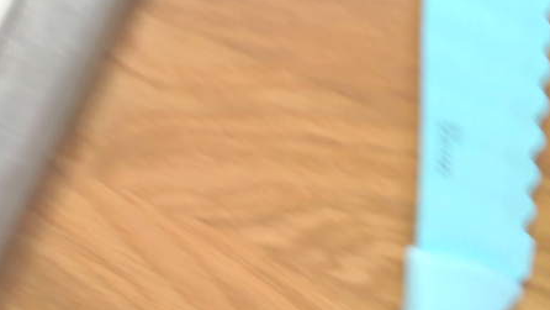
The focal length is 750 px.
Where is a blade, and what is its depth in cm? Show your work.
Location: (485, 69)
Edge pixels: (423, 17), (549, 22)
Apparent size = √((549 − 423)² + (22 − 17)²) = 126 px
Physical size ≈ 3.5 cm
Distance from the camera = focal length × physical size / apparent size = 750 × 3.5 / 126 = 20.8 cm
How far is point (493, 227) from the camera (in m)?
0.205
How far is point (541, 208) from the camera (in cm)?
20.7
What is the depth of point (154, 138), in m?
0.204
